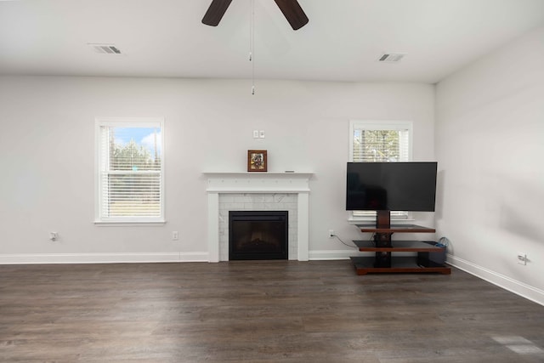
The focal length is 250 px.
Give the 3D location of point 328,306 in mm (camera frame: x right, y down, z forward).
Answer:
(555, 1226, 2465)

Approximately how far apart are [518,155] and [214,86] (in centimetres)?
392

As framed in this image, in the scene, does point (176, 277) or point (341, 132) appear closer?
point (176, 277)

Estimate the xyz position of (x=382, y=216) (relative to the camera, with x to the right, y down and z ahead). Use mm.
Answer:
(1555, 488, 3521)

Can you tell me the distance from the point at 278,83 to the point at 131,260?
3.49m

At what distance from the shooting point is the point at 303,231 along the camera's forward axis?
3861mm

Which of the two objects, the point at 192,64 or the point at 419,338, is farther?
the point at 192,64

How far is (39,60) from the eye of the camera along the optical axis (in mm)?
3211

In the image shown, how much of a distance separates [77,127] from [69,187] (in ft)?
2.93

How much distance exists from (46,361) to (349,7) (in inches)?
143

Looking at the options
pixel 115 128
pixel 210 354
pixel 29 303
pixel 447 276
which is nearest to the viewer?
pixel 210 354

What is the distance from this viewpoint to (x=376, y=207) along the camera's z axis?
11.5ft

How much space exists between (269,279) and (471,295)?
2.23 meters

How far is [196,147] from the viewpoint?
3.84 m

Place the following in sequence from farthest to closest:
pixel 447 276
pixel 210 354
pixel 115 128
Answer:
1. pixel 115 128
2. pixel 447 276
3. pixel 210 354

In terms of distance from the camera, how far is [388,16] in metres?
2.37

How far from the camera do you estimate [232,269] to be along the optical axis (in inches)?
138

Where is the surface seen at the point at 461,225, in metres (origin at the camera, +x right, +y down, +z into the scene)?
(2.64, 0.61, 3.49)

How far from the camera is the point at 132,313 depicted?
236 centimetres

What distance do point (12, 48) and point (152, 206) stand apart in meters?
2.44

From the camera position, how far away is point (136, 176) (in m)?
3.84

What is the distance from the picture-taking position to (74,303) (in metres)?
2.53

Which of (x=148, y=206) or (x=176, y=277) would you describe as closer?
(x=176, y=277)
